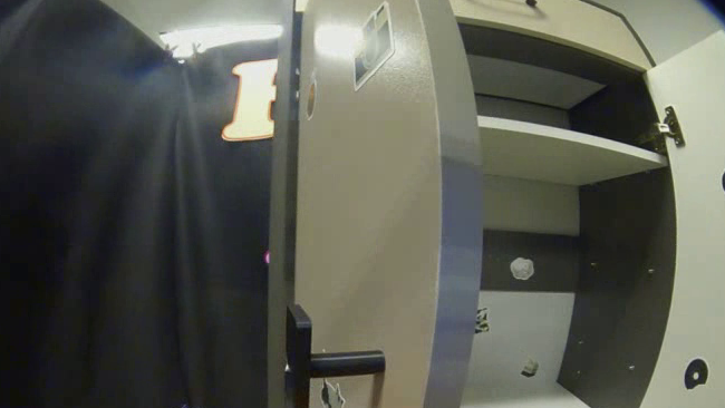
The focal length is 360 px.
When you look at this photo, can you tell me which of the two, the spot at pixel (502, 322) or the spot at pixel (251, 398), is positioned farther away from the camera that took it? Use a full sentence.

From the camera's viewpoint, the farther of the spot at pixel (502, 322) and the spot at pixel (251, 398) is the spot at pixel (251, 398).

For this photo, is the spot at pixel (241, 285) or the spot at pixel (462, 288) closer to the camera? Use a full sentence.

Looking at the spot at pixel (241, 285) and the spot at pixel (462, 288), what sits nearer the lens is the spot at pixel (462, 288).

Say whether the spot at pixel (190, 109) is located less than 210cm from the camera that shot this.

yep

